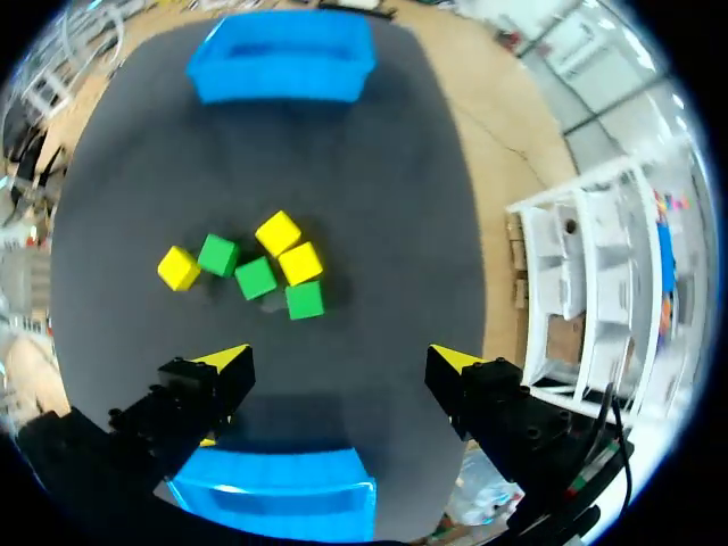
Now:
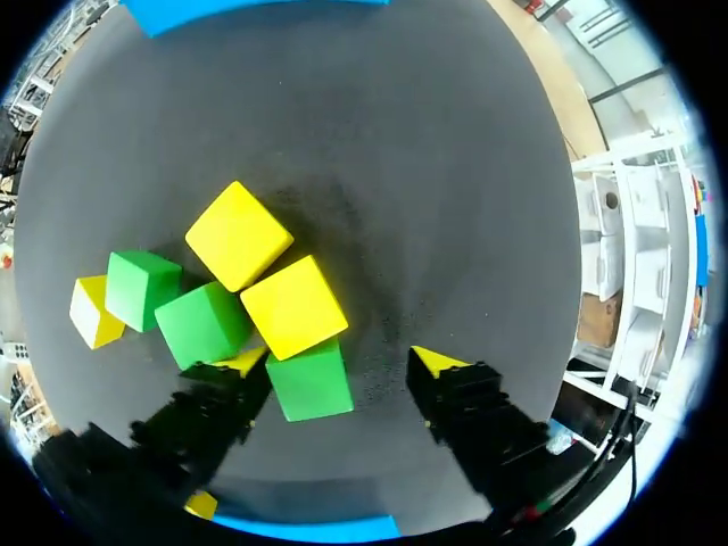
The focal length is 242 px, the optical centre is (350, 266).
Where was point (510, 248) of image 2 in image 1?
[408, 251]
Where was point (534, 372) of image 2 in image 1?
[438, 329]
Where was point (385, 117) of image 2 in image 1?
[343, 187]
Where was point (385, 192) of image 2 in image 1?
[340, 224]
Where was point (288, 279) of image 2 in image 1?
[300, 252]
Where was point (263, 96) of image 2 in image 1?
[286, 171]
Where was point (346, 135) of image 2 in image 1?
[325, 197]
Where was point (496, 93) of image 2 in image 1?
[412, 165]
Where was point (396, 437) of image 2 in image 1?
[347, 355]
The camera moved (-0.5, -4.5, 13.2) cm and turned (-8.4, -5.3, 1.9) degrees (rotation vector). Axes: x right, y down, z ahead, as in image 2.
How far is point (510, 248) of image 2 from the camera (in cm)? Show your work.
In image 1: (408, 251)
Lens distortion: too large to triangulate
Estimated depth ~ 11.5 cm
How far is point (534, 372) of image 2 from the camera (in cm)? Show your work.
In image 1: (438, 329)
Lens distortion: too large to triangulate
Estimated depth ~ 12.3 cm
